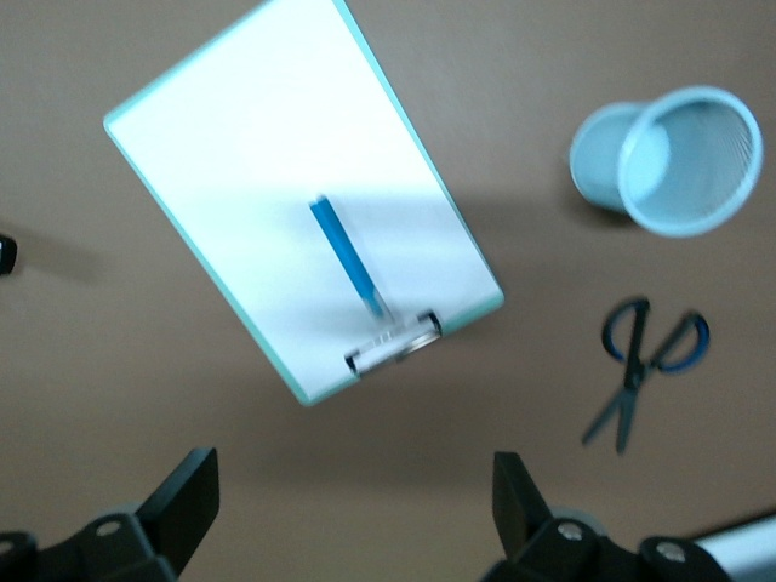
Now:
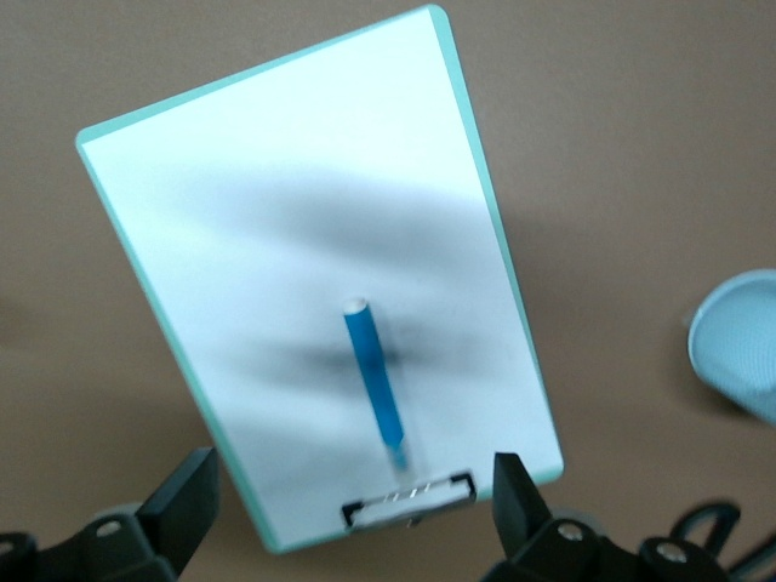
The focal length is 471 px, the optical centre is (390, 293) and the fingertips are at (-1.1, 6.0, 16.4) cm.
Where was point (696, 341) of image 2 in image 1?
[577, 170]
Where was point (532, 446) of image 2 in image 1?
[475, 284]
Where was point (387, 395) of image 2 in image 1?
[356, 261]
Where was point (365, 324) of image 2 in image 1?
[326, 210]
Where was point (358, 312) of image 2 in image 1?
[319, 202]
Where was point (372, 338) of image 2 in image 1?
[334, 220]
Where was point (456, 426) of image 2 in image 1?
[412, 277]
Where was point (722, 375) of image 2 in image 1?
[604, 193]
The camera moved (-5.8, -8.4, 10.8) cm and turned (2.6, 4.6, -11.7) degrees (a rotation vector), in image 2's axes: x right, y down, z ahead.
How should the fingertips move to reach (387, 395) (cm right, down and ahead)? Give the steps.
In image 1: (356, 261)
Lens distortion: small
Corrected for the turn = (356, 261) rotated by (-2.6, -4.6, 11.7) degrees = (323, 272)
Shift in y = 272 − 395 = -123 px
Pixels from centre = 272 − 293 = -21 px
Depth = (focal length × move down − pixels from centre × move ahead) / shift = (471 × (-8.4) − (-21) × 10.8) / (-123) = (-3956.4 − (-226.8)) / (-123) = -3729.6 / (-123) = 30.3 cm
Right of the camera = (x − centre x) × depth / focal length = (387 − 390) × 30.3 / 471 = -0.2 cm
Down from the camera = (y − centre y) × depth / focal length = (395 − 293) × 30.3 / 471 = 6.6 cm
From the fingertips = (right, down, depth) − fingertips = (-0.2, 6.6, 30.3) − (-1.1, 6.0, 16.4) = (0.9, 0.6, 13.9) cm
Would closing now pinch that exact spot? no
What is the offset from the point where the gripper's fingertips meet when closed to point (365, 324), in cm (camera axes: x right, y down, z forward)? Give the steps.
In image 1: (326, 210)
Lens distortion: small
Corrected for the turn = (326, 210) rotated by (-2.6, -4.6, 11.7) degrees = (304, 216)
Shift in y = 216 − 324 = -108 px
Pixels from centre = 216 − 293 = -77 px
Depth = (focal length × move down − pixels from centre × move ahead) / shift = (471 × (-8.4) − (-77) × 10.8) / (-108) = (-3956.4 − (-831.6)) / (-108) = -3124.8 / (-108) = 28.9 cm
Right of the camera = (x − centre x) × depth / focal length = (365 − 390) × 28.9 / 471 = -1.5 cm
Down from the camera = (y − centre y) × depth / focal length = (324 − 293) × 28.9 / 471 = 1.9 cm
From the fingertips = (right, down, depth) − fingertips = (-1.5, 1.9, 28.9) − (-1.1, 6.0, 16.4) = (-0.4, -4.1, 12.5) cm
Would closing now pinch that exact spot? no
